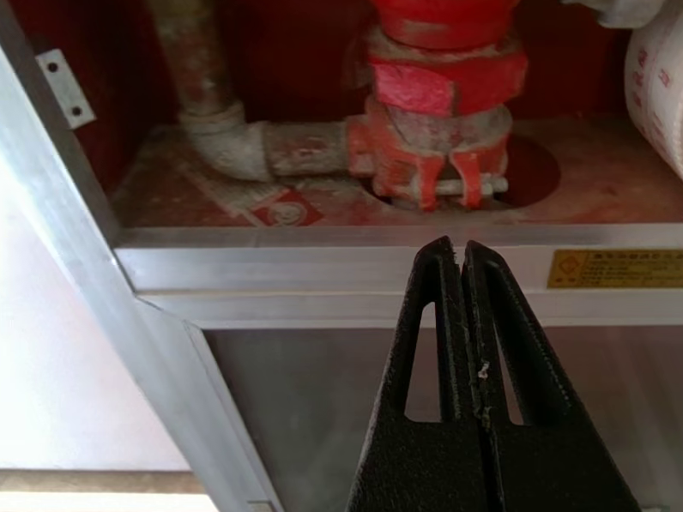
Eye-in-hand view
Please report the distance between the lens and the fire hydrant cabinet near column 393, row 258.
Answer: 34.7 cm.
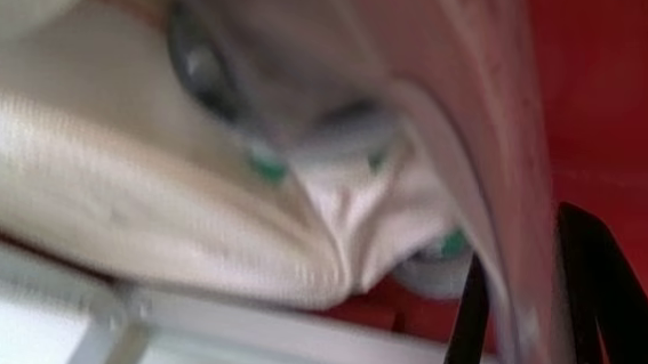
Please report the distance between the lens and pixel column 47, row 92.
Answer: 28.3 cm.
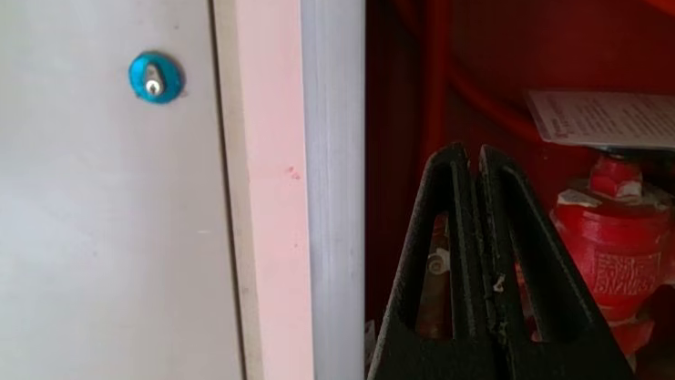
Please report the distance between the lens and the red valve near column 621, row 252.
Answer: 44.4 cm.
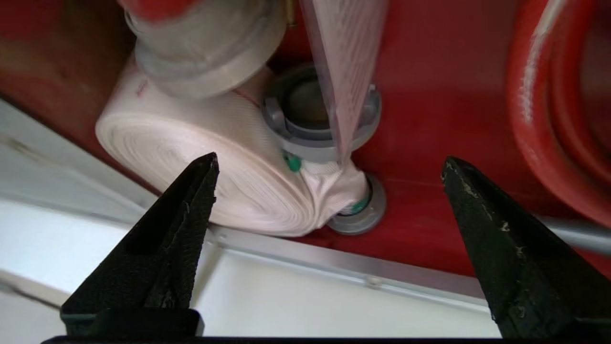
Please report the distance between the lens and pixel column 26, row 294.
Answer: 62.1 cm.
